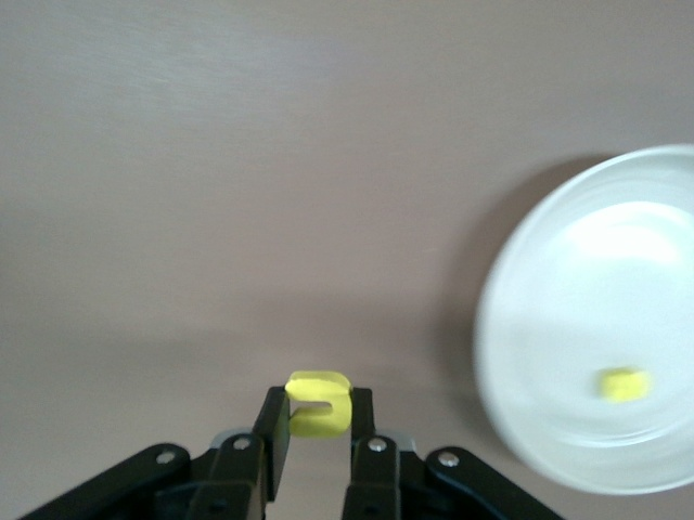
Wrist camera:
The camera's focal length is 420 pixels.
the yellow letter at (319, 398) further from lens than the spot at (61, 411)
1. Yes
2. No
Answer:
2. No
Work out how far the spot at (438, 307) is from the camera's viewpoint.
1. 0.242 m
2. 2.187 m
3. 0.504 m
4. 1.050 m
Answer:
1. 0.242 m
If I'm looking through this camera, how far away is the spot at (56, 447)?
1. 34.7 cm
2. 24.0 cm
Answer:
2. 24.0 cm
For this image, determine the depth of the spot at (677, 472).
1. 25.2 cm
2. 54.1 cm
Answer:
1. 25.2 cm
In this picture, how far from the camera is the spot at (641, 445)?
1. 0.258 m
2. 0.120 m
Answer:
1. 0.258 m
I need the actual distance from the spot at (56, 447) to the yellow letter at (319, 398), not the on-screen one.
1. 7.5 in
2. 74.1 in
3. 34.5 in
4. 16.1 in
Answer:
1. 7.5 in
